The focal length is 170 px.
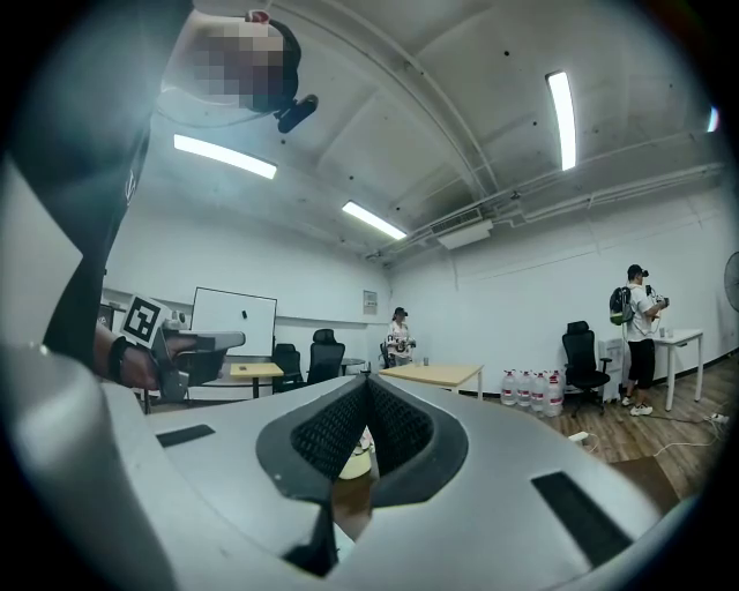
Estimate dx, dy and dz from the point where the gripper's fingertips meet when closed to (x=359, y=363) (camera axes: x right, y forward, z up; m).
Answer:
(-0.159, 2.944, -1.233)

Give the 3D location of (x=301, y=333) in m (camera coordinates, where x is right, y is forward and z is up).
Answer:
(-1.264, 3.143, -0.767)

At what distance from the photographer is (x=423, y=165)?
7.414 ft

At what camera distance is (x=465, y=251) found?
3373 millimetres

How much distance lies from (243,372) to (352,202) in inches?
101.10

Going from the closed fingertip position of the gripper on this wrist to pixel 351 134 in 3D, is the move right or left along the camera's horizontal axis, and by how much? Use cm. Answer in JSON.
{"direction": "left", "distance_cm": 21.4}

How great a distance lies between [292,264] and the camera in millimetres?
3175

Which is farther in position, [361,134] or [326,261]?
[326,261]

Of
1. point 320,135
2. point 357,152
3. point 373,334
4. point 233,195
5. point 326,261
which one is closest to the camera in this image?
point 320,135

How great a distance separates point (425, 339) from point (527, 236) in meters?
2.942

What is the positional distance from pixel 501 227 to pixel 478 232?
2.057ft

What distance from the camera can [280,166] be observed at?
2.068 m

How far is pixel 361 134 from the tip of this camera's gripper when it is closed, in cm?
270.2

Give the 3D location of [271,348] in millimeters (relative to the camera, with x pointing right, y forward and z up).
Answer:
(-1553, 2528, -891)

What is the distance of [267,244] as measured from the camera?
9.454ft

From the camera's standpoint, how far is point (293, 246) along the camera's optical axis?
3.226 m

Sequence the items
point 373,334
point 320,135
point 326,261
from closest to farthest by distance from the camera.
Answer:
point 320,135
point 326,261
point 373,334

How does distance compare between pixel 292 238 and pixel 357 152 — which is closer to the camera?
pixel 357 152

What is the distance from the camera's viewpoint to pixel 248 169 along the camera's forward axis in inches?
58.77

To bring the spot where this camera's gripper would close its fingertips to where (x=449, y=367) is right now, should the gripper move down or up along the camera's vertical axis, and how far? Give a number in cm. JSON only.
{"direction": "down", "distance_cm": 93.8}

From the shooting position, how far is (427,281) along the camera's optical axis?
3.992 metres

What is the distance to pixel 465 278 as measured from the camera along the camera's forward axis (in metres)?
3.298

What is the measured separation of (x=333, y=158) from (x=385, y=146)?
29.71 inches

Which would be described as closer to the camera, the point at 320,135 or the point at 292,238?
the point at 320,135

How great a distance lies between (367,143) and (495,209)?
7.582ft

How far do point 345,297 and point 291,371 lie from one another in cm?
188.4

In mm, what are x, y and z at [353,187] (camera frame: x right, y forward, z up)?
(-249, 2668, 1762)
